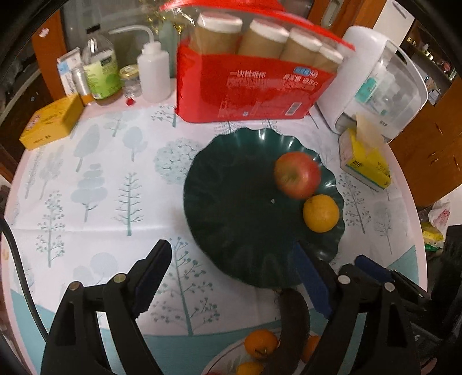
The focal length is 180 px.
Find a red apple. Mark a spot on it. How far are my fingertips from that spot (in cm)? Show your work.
Where the fingertips would meet: at (229, 241), depth: about 13.1 cm
Red apple: at (297, 173), depth: about 20.5 cm
Forward = object depth - fingertip depth = 20.5 - 13.1 = 7.4 cm
Right of the fingertips: about 8.3 cm
Down from the fingertips: about -6.1 cm
Total distance = sqrt(forward^2 + right^2 + down^2) = sqrt(7.4^2 + 8.3^2 + (-6.1)^2) = 12.7 cm
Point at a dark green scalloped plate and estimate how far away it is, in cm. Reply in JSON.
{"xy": [247, 227], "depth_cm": 22.9}
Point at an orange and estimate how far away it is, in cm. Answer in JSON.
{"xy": [321, 213], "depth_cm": 20.6}
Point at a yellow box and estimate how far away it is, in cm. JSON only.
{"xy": [369, 168], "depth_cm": 27.8}
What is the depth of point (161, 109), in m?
0.302
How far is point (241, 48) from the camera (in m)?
0.178
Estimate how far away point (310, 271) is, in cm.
8.2
